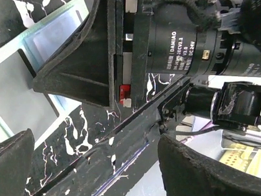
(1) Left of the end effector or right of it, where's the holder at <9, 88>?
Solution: Left
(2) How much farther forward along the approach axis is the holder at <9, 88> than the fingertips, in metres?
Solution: 0.071 metres
